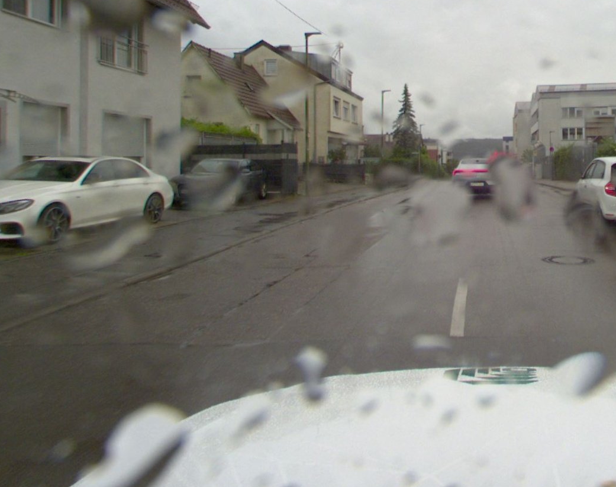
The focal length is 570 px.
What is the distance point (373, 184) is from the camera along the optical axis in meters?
35.2

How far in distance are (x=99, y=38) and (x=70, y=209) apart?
7442 millimetres

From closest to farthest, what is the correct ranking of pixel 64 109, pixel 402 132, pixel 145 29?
pixel 64 109, pixel 145 29, pixel 402 132

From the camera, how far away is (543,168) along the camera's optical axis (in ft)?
178

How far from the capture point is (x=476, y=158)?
20322 mm

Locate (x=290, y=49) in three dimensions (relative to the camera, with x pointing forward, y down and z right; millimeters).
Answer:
(42553, -13945, -1138)

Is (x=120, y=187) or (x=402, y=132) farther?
(x=402, y=132)

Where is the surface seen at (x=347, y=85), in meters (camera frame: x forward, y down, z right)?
(45.23, -12.25, 3.16)

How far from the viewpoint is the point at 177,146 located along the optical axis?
69.3 ft

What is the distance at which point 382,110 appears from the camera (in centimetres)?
3765

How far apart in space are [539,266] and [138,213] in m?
9.00

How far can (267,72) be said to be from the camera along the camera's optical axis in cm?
3992

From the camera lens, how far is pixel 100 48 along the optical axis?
1732 cm

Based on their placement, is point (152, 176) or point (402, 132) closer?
point (152, 176)

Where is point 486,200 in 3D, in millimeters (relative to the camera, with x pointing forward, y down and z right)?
(19553, -1404, 6227)

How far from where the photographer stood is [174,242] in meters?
11.5

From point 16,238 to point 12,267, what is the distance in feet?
5.72

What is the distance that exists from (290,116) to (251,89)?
4796mm

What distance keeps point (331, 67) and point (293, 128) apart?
8191mm

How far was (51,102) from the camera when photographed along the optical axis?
15673 mm

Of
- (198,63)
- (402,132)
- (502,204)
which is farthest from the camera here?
(402,132)

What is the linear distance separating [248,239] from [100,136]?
7645 millimetres
